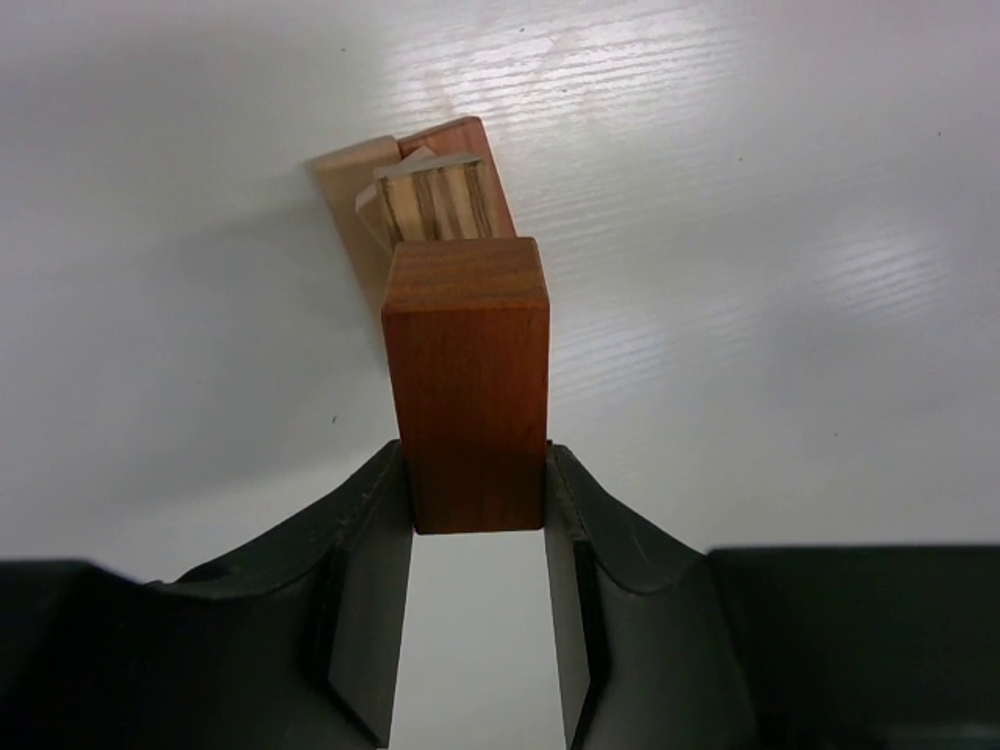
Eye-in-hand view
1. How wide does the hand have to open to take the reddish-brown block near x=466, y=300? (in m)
Approx. 0.030m.
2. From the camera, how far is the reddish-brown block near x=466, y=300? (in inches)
Approx. 4.5in.
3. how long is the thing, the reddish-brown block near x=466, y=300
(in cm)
Approx. 6.5cm.
